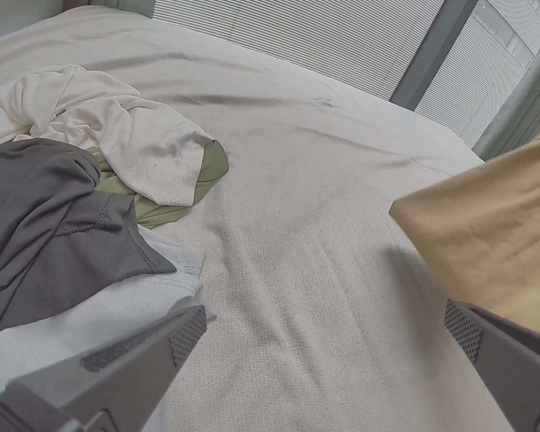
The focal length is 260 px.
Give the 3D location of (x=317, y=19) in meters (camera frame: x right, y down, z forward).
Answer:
(0.184, -0.896, 0.954)

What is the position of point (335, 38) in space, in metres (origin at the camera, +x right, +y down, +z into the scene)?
(0.287, -0.848, 1.019)

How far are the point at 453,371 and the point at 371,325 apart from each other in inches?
4.35

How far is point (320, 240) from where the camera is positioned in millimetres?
299

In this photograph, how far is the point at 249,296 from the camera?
0.229 m

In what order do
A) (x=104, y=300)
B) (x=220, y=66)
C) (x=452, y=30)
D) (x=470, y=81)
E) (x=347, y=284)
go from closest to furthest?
1. (x=104, y=300)
2. (x=347, y=284)
3. (x=220, y=66)
4. (x=452, y=30)
5. (x=470, y=81)

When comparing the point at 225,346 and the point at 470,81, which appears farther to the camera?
the point at 470,81

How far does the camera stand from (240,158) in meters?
0.360

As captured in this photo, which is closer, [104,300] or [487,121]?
[104,300]

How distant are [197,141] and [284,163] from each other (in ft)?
0.445

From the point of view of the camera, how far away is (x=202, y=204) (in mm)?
286

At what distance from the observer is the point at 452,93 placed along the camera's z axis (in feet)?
3.742

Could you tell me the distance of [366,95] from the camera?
1.001m

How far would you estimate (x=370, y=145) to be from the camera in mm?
538

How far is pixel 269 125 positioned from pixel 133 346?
434 millimetres

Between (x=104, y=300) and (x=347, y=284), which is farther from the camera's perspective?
(x=347, y=284)

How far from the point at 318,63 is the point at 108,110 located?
3.716 feet

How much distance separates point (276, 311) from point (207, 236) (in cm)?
9.8

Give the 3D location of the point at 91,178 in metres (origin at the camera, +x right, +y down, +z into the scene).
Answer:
(-0.158, -0.028, 0.206)

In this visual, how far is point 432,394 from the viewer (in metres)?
0.192

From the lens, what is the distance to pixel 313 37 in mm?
1012

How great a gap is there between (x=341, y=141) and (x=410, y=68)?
109.6 cm

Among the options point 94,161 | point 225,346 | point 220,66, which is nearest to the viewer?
point 225,346
